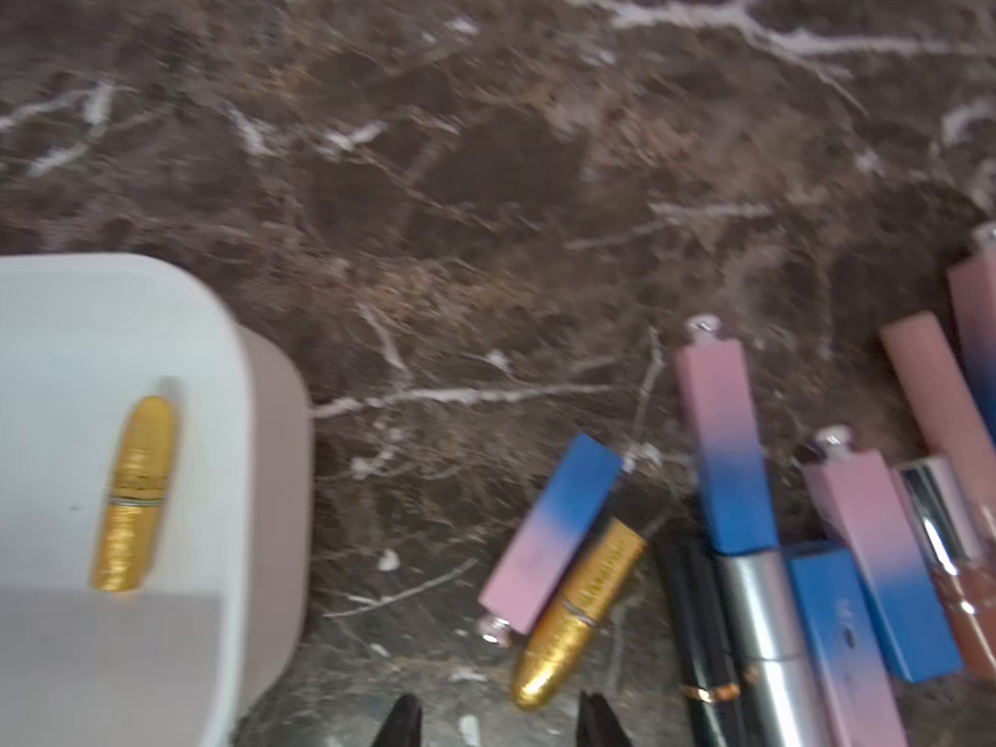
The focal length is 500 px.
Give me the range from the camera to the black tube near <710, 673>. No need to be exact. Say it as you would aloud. seventeen centimetres
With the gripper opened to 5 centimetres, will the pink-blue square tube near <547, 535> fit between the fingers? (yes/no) yes
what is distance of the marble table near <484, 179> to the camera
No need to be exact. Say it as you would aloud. twenty-two centimetres
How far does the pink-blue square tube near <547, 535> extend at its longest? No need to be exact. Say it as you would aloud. seven centimetres
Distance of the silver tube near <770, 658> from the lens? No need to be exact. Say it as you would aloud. seventeen centimetres
